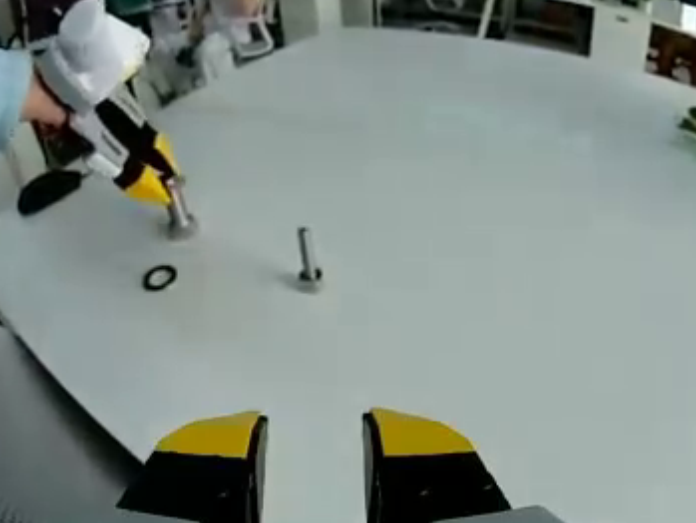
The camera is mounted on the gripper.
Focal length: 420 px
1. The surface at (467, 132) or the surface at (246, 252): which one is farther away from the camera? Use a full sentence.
When the surface at (467, 132) and the surface at (246, 252) are compared by camera distance, the farther is the surface at (467, 132).
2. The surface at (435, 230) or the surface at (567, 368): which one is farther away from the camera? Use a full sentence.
When the surface at (435, 230) and the surface at (567, 368) are compared by camera distance, the farther is the surface at (435, 230).
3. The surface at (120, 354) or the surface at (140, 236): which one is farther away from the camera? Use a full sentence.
When the surface at (120, 354) and the surface at (140, 236) are compared by camera distance, the farther is the surface at (140, 236).
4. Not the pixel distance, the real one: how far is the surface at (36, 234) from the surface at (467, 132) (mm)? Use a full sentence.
The surface at (36, 234) and the surface at (467, 132) sit about 614 millimetres from each other.
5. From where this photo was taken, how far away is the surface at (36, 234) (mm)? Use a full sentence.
In camera coordinates, the surface at (36, 234) has a depth of 444 millimetres.
